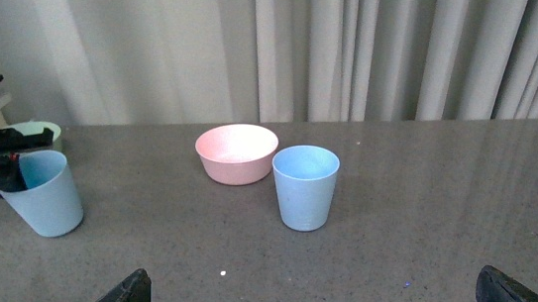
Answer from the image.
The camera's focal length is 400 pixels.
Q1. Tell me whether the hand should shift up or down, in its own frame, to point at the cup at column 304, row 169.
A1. down

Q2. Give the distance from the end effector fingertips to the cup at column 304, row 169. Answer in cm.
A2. 40.0

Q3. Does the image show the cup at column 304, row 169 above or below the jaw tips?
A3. above

